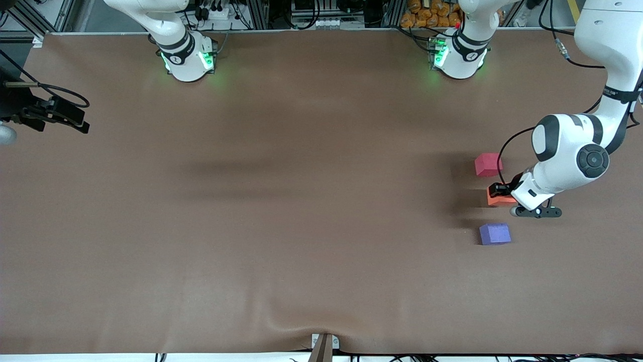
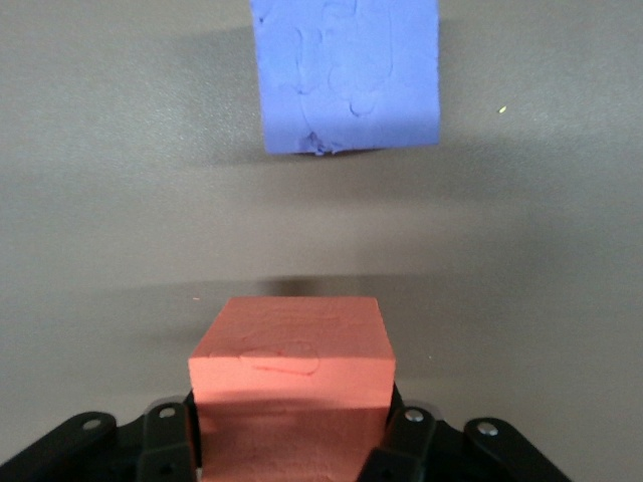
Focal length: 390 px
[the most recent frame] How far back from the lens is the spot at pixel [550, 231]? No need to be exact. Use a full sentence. Relative to the camera, the spot at pixel [550, 231] sits at a depth of 205 millimetres.
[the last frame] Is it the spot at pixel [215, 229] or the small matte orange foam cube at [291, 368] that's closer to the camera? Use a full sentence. Between the spot at pixel [215, 229] and the small matte orange foam cube at [291, 368], the one closer to the camera is the small matte orange foam cube at [291, 368].
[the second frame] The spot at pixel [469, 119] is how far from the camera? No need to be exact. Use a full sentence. The distance between the lens and the spot at pixel [469, 119] is 190 millimetres.
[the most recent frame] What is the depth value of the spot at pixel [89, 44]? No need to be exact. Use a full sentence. The picture puts the spot at pixel [89, 44] at a depth of 178 millimetres.
